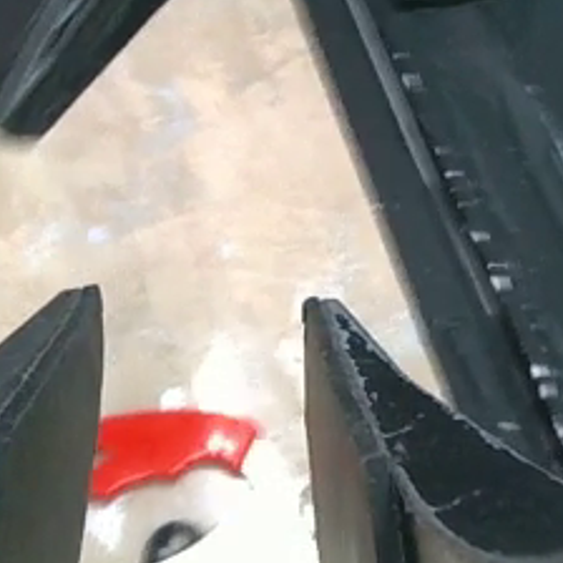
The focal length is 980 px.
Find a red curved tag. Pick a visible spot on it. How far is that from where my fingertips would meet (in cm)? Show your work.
Where the fingertips would meet: at (200, 318), depth ≈ 14.8 cm
Red curved tag: at (147, 448), depth ≈ 35.3 cm
Forward = object depth - fingertip depth = 35.3 - 14.8 = 20.5 cm
Right of the fingertips ≈ -3.1 cm
Down from the fingertips ≈ 8.1 cm
Distance = √(forward² + right² + down²) = √(20.5² + (-3.1)² + 8.1²) = 22.3 cm
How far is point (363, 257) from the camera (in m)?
0.42
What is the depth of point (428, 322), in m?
0.41
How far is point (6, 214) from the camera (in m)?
0.40
